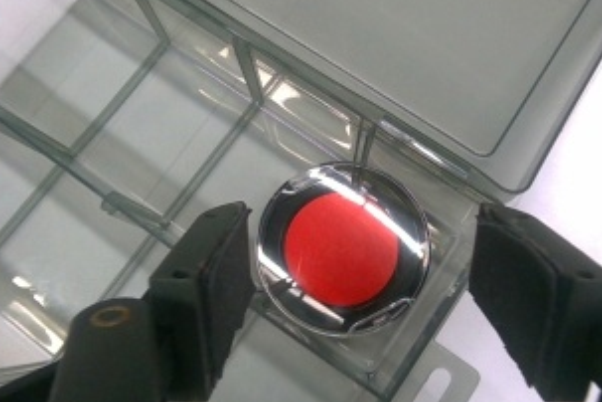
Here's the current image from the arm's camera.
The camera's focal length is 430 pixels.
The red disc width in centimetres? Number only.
3.6
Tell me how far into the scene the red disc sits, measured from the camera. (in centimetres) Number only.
15.2
